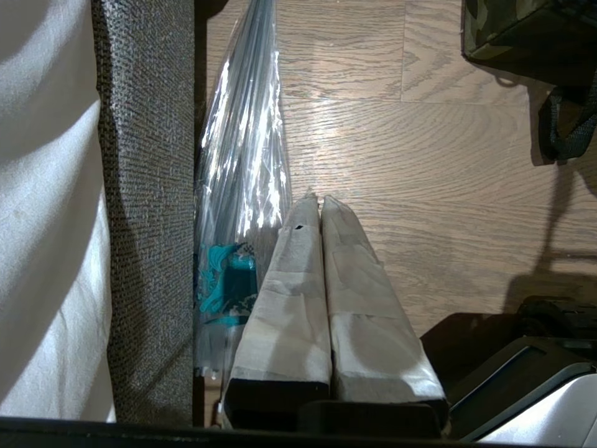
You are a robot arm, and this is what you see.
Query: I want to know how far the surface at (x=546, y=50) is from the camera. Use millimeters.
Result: 479 millimeters
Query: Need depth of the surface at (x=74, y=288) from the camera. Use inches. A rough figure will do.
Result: 8 inches
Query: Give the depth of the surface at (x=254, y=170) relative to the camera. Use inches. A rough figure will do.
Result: 20 inches
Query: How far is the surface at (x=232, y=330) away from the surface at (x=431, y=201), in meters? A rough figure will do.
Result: 0.32 meters
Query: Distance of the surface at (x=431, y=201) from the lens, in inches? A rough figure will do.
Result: 22 inches
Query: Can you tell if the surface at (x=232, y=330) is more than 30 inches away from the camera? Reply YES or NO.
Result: NO
